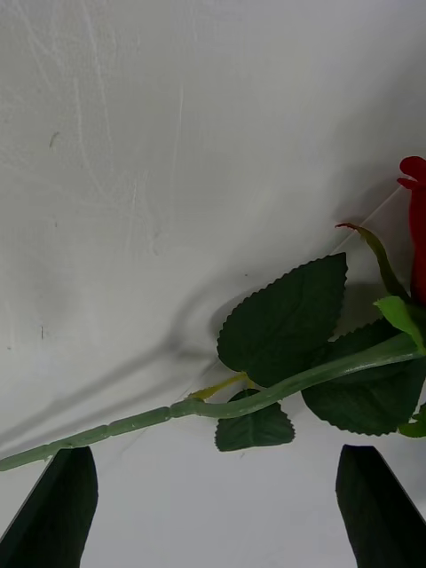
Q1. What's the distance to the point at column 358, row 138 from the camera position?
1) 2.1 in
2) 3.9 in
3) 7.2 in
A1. 2

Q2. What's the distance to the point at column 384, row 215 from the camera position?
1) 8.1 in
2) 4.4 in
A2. 2

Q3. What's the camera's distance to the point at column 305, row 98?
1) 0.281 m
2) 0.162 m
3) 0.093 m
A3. 3

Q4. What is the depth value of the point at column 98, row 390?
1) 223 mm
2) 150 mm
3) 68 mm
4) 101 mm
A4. 2

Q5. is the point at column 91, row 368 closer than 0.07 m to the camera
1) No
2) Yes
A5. 1

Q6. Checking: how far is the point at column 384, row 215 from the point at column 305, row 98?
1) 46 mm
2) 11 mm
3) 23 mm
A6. 1

